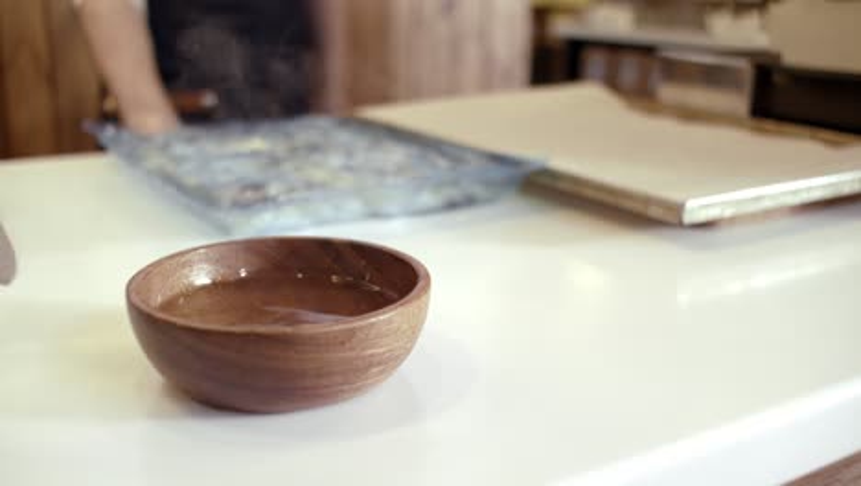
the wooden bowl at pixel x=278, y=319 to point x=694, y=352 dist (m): 0.23
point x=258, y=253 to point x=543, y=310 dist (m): 0.17
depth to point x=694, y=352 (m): 0.78
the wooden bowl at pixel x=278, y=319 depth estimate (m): 0.74
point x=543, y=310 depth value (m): 0.84
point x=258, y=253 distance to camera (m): 0.79
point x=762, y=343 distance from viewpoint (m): 0.79
